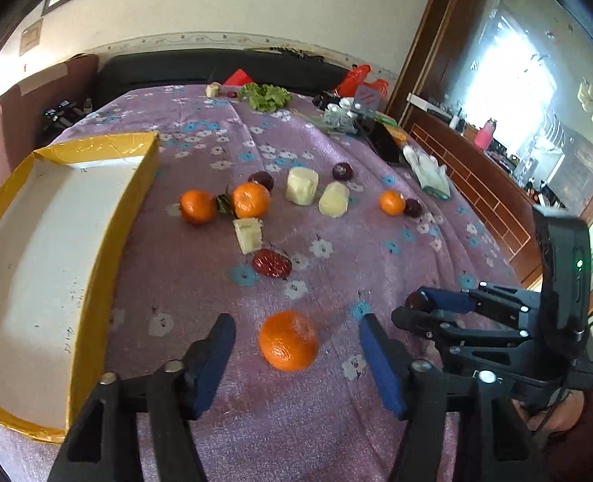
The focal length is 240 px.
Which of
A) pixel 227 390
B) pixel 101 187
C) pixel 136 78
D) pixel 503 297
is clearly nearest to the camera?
pixel 227 390

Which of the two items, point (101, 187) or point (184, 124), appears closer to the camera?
point (101, 187)

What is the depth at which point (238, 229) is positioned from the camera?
0.597 ft

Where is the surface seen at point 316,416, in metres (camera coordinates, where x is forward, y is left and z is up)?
(0.118, -0.012, -0.106)

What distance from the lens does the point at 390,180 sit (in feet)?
1.207

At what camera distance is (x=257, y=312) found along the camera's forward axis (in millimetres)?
162

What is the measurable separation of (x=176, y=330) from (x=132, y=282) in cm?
5.4

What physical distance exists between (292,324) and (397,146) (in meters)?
0.465

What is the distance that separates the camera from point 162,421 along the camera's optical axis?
0.044 m

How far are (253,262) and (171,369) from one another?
0.395 ft

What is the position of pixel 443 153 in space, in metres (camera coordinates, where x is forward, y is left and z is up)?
(1.006, -0.745, 0.457)

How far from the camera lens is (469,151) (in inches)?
33.24

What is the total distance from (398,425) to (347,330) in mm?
84

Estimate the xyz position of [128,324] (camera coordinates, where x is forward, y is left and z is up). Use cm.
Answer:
(12.6, 11.4, -5.4)

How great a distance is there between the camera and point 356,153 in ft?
1.358

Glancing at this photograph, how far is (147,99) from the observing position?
44.4cm

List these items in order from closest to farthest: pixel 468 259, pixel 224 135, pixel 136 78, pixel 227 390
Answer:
1. pixel 227 390
2. pixel 468 259
3. pixel 224 135
4. pixel 136 78

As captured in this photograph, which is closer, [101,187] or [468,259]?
[101,187]

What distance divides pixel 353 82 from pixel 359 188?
1045 millimetres

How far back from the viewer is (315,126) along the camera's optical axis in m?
0.418

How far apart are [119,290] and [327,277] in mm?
169

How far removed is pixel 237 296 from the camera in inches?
6.61

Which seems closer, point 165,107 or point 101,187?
point 101,187
